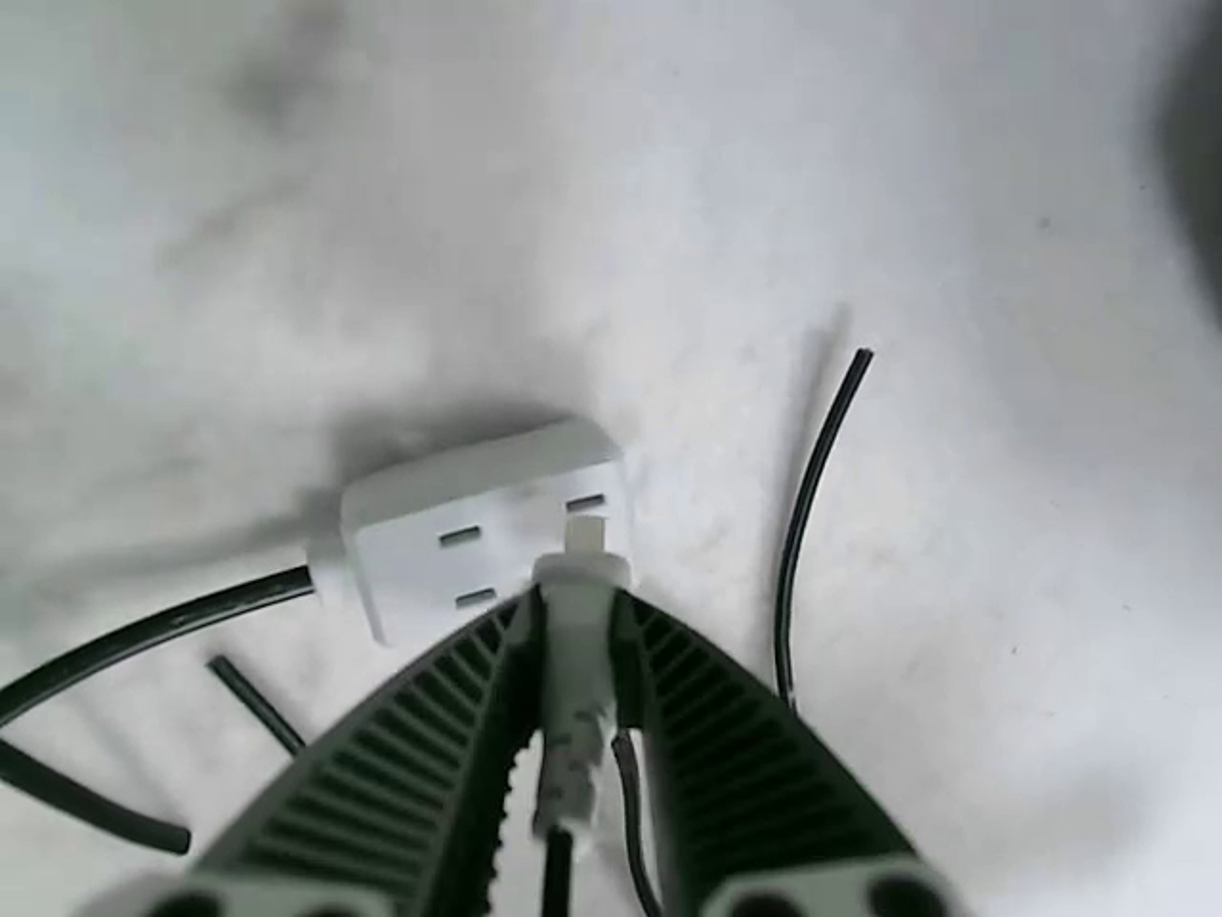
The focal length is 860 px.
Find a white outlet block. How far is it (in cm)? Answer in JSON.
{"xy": [443, 535], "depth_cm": 16.1}
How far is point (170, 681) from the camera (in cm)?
16.5
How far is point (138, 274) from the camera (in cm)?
13.9
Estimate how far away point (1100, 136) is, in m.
0.176
